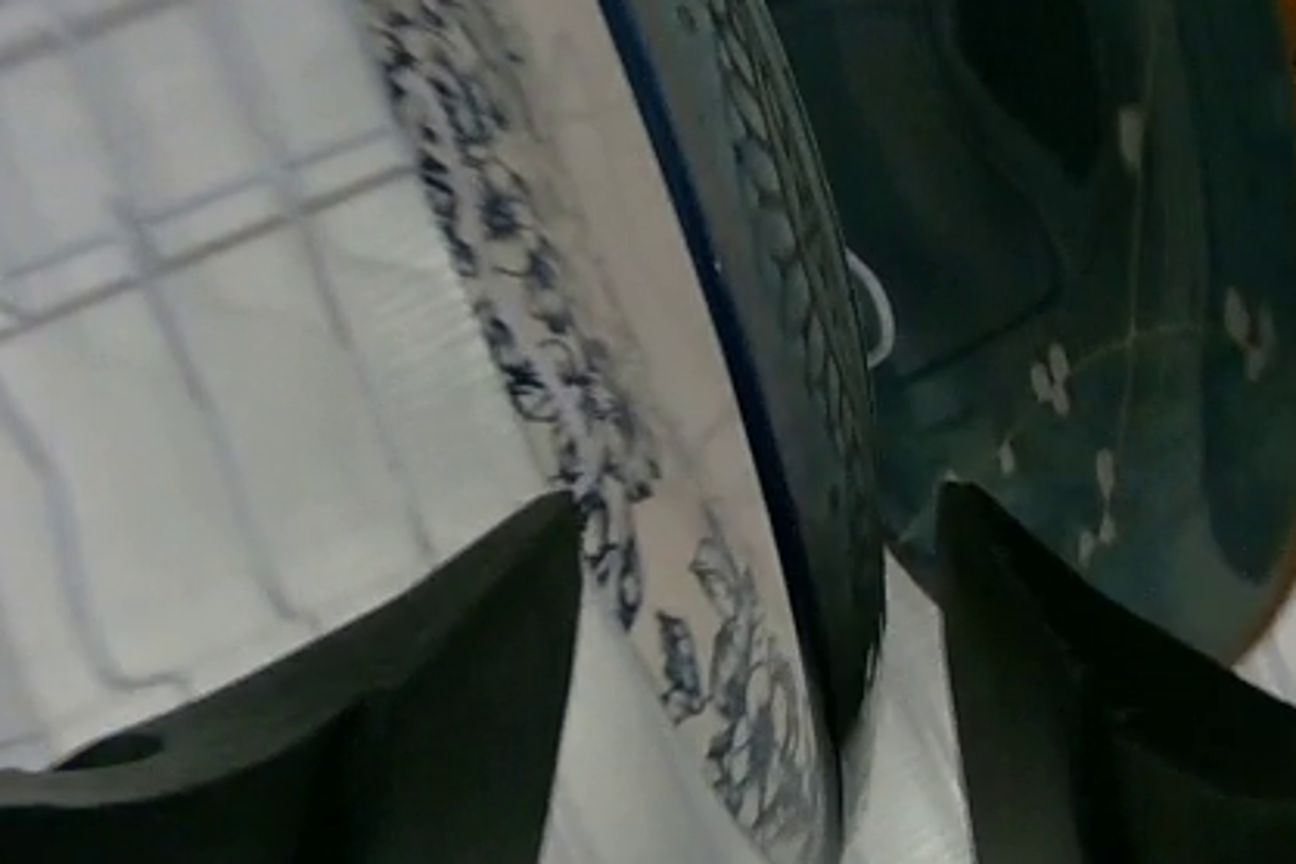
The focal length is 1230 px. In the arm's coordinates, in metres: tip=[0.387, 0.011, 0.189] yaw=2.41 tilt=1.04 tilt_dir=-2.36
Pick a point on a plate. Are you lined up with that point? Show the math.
Plate: at (570, 38)
Spot straight below the gripper: (758, 518)
Offset right in the image ≈ -0.027 m
Offset up in the image ≈ 0.074 m
Image right, in the arm's axes = (cos(yaw), sin(yaw)) = (cos(2.41), sin(2.41)) = (-0.744, 0.668)
Image up, in the arm's axes = (-sin(yaw), cos(yaw)) = (-0.668, -0.744)
Move = offset right × image right + offset up × image up = -0.027 × (-0.744, 0.668) + 0.074 × (-0.668, -0.744) = (-0.029, -0.073) m
New position = tip + move = (0.387, 0.011) + (-0.029, -0.073) = (0.358, -0.062) m
Distance to move = √((-0.029)² + (-0.073)²) = 0.079 m
Lined up (within 0.02 m)? 0.079 ≥ 0.02, so no
